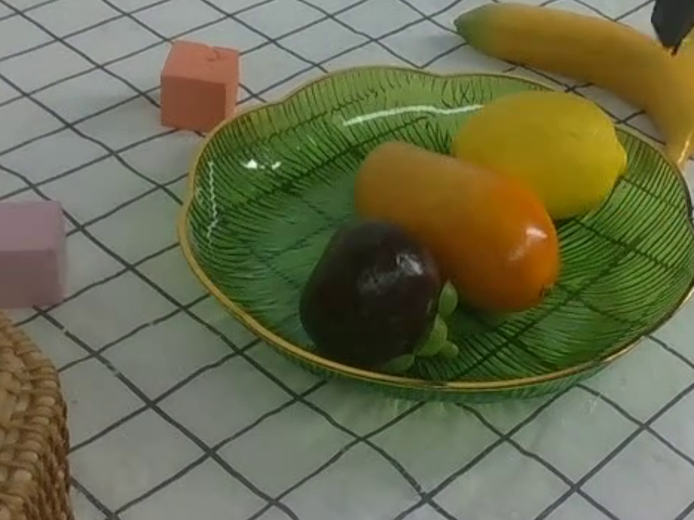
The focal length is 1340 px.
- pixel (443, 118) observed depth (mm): 739
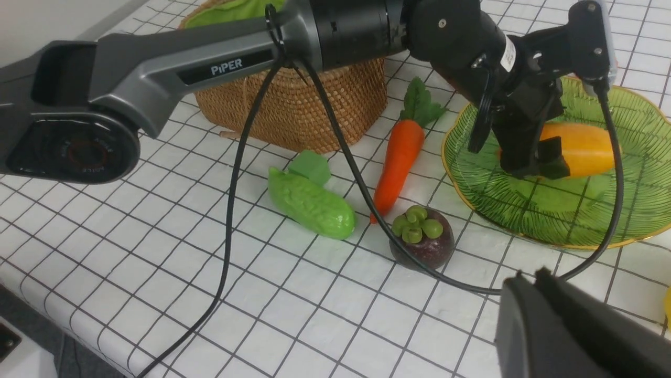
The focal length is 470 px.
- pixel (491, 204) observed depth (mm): 528
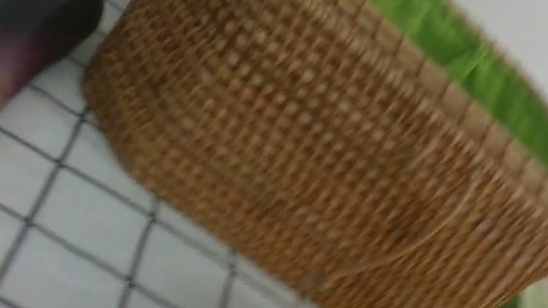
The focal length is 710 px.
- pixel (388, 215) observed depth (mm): 330
